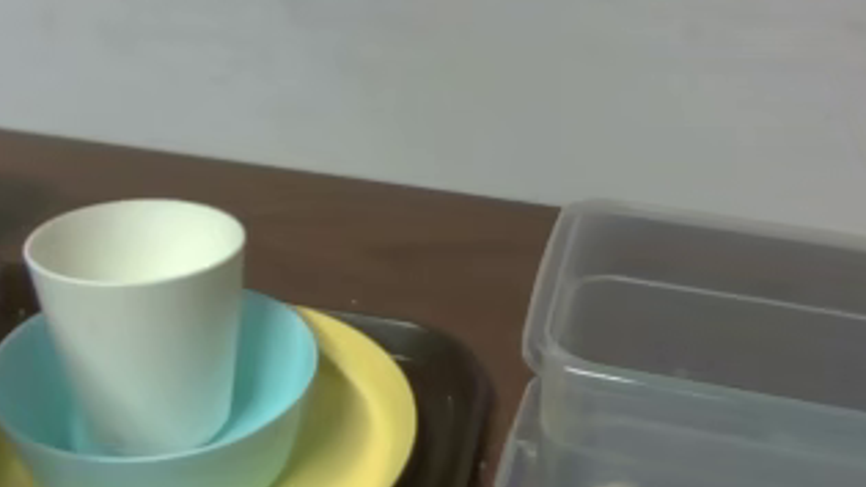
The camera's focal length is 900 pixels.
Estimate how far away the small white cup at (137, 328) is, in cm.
29.8
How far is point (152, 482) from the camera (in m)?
0.293
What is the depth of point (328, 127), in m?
0.609
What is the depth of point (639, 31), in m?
0.545
